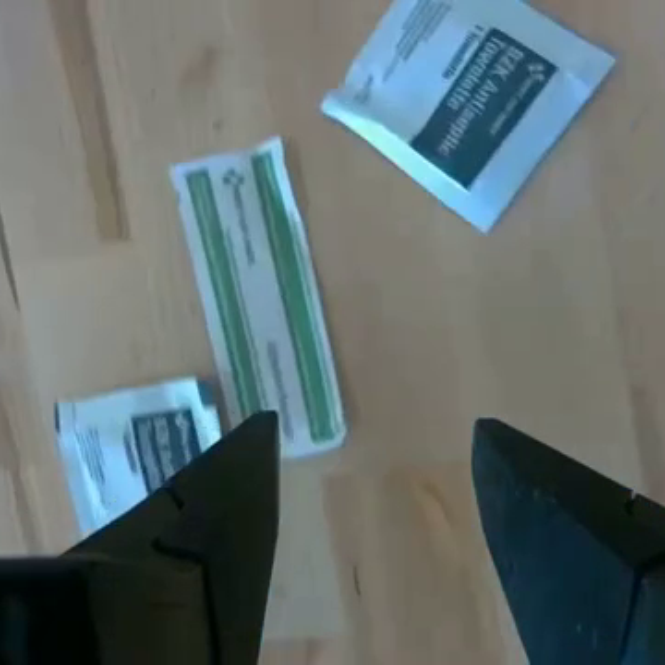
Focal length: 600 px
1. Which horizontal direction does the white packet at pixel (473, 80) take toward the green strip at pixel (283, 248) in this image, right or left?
Left
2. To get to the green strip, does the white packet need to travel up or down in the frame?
Down
